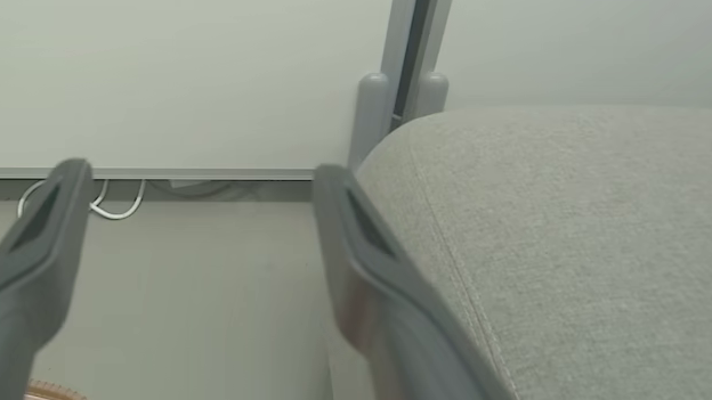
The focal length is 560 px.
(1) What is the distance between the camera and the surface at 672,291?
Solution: 32.8 cm
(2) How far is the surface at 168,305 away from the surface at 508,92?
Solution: 54.8 cm
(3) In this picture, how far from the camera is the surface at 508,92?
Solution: 83.7 cm
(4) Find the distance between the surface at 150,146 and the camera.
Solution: 77.3 cm
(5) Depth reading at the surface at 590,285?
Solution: 33.0 cm
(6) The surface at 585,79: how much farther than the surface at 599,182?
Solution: 44.1 cm
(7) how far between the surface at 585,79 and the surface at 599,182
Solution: 49.2 cm
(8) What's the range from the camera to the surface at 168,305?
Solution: 70.7 cm
